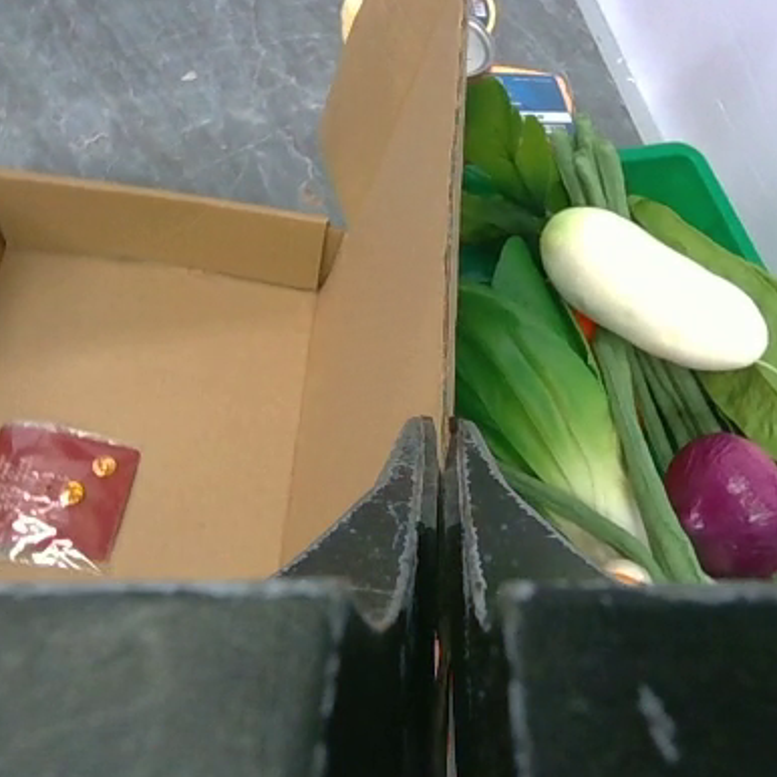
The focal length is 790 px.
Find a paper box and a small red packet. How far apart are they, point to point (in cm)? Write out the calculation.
Paper box: at (260, 347), depth ≈ 45.3 cm
Small red packet: at (55, 488), depth ≈ 39.0 cm
Gap across the image ≈ 11.2 cm
Depth gap = 45.3 - 39.0 = 6.3 cm
Total distance = √(gap across the image² + depth gap²) = √(11.2² + 6.3²) = 12.9 cm
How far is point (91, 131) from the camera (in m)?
0.498
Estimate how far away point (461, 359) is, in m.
0.415
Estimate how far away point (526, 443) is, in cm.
40.3
